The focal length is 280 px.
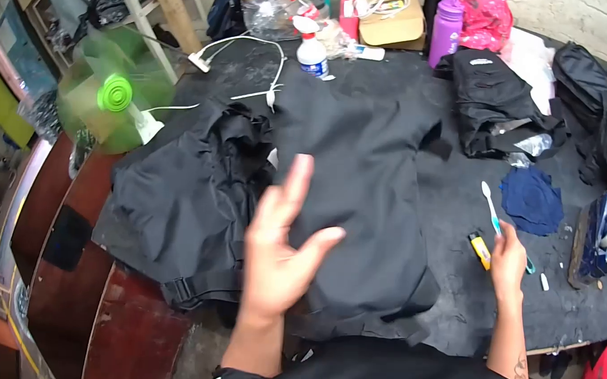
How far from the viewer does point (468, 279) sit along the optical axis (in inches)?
16.98

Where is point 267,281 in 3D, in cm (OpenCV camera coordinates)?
(-3.3, 8.1, 23.1)

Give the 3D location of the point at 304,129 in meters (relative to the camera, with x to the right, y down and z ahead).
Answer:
(0.000, -0.055, 0.248)

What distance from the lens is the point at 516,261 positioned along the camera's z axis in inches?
13.00

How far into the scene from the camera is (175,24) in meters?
0.906

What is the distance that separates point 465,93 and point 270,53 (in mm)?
624

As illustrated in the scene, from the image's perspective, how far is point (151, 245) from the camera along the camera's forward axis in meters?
0.371

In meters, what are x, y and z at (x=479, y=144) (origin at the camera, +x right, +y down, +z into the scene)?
(0.394, -0.096, 0.521)

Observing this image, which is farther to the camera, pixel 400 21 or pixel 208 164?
pixel 400 21

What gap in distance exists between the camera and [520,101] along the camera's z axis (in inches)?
17.72

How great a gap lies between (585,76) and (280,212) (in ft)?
3.025

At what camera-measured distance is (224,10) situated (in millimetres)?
785

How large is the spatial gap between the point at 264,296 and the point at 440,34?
74.0 cm

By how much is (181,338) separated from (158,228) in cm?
107.1

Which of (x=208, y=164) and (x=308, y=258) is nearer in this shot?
(x=308, y=258)

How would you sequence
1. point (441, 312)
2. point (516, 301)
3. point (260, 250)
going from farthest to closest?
point (441, 312) > point (516, 301) > point (260, 250)

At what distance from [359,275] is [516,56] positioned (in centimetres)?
82.5

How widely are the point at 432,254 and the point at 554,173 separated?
0.404m

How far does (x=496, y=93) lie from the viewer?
18.80 inches

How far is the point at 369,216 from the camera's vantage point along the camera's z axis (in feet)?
0.880

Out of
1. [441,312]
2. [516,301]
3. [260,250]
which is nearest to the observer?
[260,250]

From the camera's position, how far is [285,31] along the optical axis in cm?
83.8
